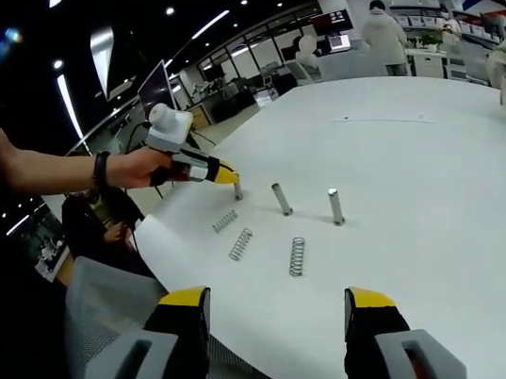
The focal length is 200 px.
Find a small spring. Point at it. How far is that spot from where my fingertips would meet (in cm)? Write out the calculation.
Where the fingertips would meet: pixel (279, 295), depth: about 12.5 cm
Small spring: pixel (245, 235), depth: about 32.5 cm
Forward = object depth - fingertip depth = 32.5 - 12.5 = 20.0 cm
Right of the fingertips: about -5.0 cm
Down from the fingertips: about -1.1 cm
Distance = sqrt(forward^2 + right^2 + down^2) = sqrt(20.0^2 + (-5.0)^2 + (-1.1)^2) = 20.6 cm
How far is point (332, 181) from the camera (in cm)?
34.0
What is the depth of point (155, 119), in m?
0.248
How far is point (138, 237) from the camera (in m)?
0.483
